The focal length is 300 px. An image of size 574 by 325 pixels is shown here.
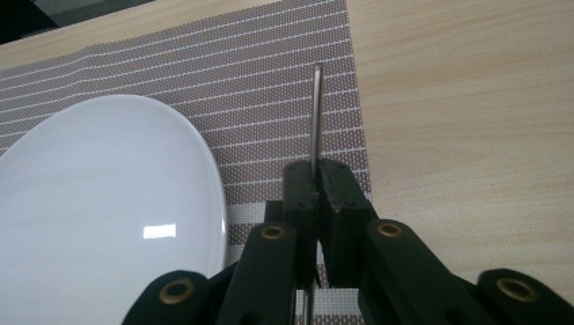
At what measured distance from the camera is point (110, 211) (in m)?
0.181

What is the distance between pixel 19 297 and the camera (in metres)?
0.177

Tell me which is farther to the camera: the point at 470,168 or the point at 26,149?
the point at 26,149

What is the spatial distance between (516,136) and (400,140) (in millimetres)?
54

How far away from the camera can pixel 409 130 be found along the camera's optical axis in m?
0.156

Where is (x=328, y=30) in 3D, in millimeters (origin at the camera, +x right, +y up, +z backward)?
(27, 88, -195)

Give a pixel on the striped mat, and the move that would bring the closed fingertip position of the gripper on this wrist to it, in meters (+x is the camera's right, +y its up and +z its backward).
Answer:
[271,80], offset (-0.019, 0.060, -0.080)

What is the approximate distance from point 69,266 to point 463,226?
21.8 cm

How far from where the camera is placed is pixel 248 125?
0.604ft

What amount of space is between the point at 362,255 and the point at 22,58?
35.9 centimetres

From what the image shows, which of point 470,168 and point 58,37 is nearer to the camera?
point 470,168

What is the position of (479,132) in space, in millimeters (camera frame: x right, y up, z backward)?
(97, 16, -147)

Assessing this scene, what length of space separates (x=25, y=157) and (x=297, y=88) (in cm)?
19.8

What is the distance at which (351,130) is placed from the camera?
16.5cm

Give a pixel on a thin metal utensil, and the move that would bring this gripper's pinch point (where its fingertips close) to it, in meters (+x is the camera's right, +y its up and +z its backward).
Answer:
(316, 109), offset (0.001, 0.024, 0.017)

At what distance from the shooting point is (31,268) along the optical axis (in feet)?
0.598

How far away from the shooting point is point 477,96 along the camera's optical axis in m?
0.153

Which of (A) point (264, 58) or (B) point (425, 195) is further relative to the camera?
(A) point (264, 58)

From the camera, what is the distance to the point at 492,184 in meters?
0.137
